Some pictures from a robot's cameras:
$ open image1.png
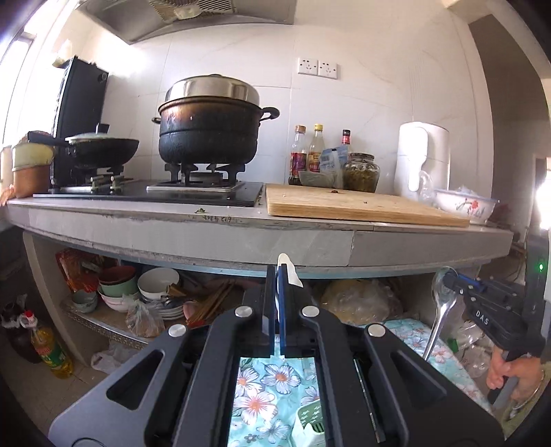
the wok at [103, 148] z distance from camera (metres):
0.452
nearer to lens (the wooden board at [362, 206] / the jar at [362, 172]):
wooden board
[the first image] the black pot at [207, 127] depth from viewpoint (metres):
0.412
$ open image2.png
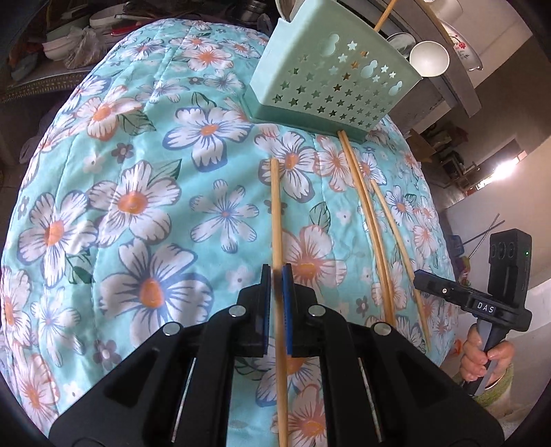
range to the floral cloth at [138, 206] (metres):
0.113
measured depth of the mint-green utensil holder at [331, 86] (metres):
0.179
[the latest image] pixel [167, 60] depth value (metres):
0.167
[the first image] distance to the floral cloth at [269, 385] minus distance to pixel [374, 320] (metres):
-0.195
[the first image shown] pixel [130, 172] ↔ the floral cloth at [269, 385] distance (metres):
1.002
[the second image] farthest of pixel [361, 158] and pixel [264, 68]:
pixel [361, 158]
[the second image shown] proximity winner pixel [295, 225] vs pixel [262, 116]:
pixel [295, 225]
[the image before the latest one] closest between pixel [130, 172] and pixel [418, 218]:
pixel [418, 218]
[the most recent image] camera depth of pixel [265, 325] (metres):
0.075
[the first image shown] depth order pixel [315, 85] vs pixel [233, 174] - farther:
pixel [315, 85]
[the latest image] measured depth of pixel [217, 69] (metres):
0.194
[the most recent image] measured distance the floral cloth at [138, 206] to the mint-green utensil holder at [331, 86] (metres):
0.202
